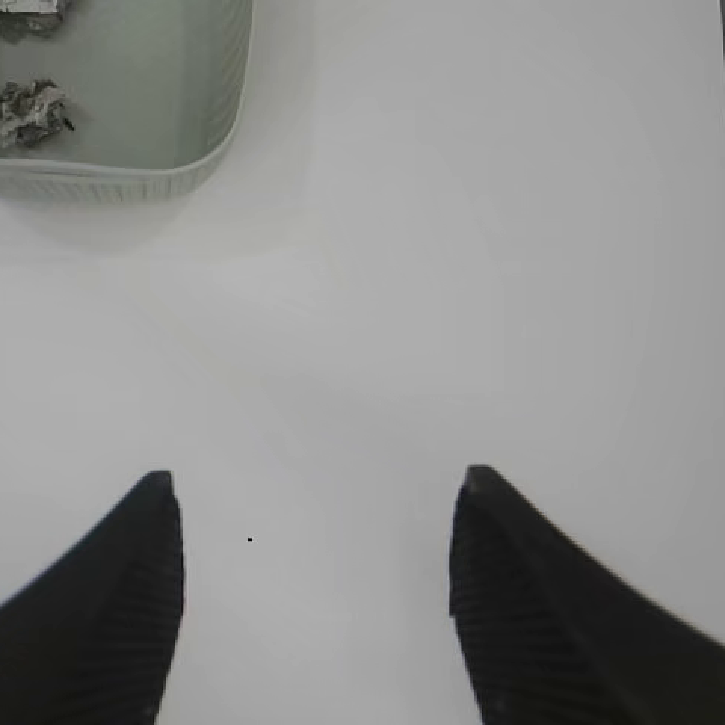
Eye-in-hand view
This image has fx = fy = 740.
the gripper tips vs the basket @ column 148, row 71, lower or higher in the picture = lower
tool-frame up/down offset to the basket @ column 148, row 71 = 3.5 cm up
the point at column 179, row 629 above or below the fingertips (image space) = below
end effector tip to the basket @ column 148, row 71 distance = 33.8 cm
